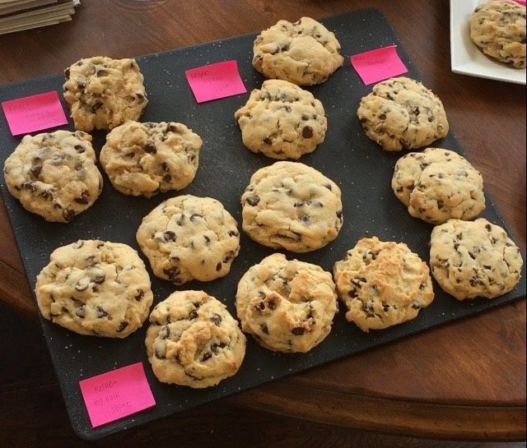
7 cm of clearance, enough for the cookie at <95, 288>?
No

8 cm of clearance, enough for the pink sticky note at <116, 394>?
Yes

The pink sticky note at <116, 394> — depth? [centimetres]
76.3

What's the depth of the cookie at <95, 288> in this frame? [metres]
0.785

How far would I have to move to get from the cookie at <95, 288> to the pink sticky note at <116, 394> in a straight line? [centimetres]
8.4

